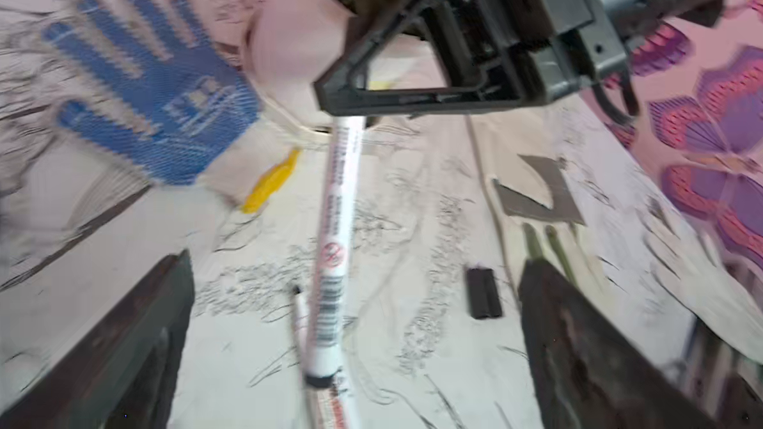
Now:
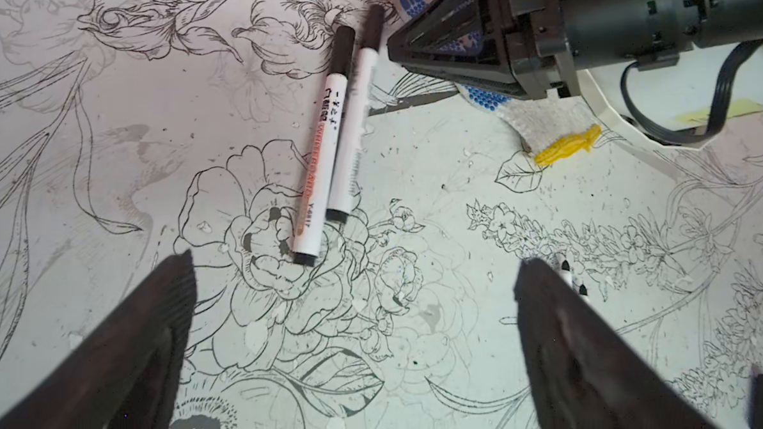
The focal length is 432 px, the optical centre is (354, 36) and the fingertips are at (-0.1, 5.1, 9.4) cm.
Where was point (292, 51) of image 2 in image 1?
out of view
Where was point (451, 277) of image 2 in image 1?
[186, 378]
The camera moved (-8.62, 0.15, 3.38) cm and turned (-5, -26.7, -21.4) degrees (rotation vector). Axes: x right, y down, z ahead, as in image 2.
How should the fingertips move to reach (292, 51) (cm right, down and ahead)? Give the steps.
In image 1: out of view, so can't triangulate
Estimated depth ≈ 28.2 cm
Right of the camera = (x - centre x) * depth / focal length = (292 - 354) * 28.2 / 432 = -4.0 cm
Down from the camera = (y - centre y) * depth / focal length = (51 - 36) * 28.2 / 432 = 1.0 cm
Offset = (right, down, depth) - fingertips = (-4.0, 1.0, 28.2) - (-0.1, 5.1, 9.4) = (-3.9, -4.1, 18.8) cm
Would the fingertips close on that exact spot? no
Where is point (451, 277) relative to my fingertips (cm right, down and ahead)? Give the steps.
In image 1: (186, 378)
Lens distortion: small
Without the rotation = (186, 378) rotated by (5, 26.7, 21.4) degrees = (307, 252)
Shift in x = 307 - 451 = -144 px
Pixels from centre = 307 - 354 = -47 px
Depth = (focal length * move right - pixels from centre * move ahead) / shift = (432 * (-8.62) - (-47) * 3.38) / (-144) = (-3723.84 - (-158.86)) / (-144) = -3564.98 / (-144) = 24.8 cm
Right of the camera ≈ 5.6 cm
Down from the camera ≈ 13.0 cm
Offset = (right, down, depth) - fingertips = (5.6, 13.0, 24.8) - (-0.1, 5.1, 9.4) = (5.7, 7.9, 15.4) cm
Would the fingertips close on that exact spot? no
